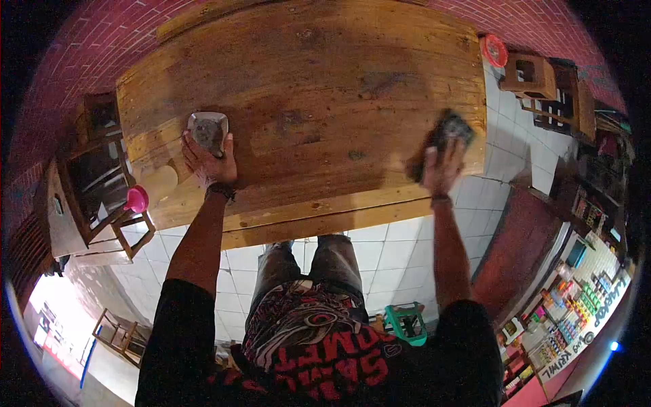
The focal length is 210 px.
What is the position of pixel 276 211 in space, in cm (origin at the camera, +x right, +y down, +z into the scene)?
(-18.0, -0.2, 78.0)

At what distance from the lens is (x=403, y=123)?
458 millimetres

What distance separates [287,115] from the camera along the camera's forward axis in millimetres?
425

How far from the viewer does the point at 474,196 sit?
1.448 meters

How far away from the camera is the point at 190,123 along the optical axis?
1.258ft

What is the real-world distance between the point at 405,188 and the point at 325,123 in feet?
1.586

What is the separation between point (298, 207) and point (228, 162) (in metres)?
0.389

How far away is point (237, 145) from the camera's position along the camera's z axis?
434 millimetres

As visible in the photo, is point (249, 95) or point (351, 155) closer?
point (249, 95)

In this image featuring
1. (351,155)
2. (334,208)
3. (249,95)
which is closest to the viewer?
(249,95)

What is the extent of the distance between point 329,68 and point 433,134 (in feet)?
1.034

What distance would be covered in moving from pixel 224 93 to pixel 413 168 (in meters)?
0.503

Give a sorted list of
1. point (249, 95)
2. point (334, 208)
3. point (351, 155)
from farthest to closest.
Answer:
point (334, 208) > point (351, 155) > point (249, 95)

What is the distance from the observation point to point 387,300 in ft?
6.309

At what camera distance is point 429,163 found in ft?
1.631

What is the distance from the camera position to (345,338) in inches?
10.70

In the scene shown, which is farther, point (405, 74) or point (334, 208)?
point (334, 208)

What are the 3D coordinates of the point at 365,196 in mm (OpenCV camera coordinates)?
(161, -58, 793)

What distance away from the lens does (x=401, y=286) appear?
5.970 ft

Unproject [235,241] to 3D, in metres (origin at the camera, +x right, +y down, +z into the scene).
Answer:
(-0.381, 0.130, 0.841)

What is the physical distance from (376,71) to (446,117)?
0.228 m

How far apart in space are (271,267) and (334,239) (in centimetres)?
31.1
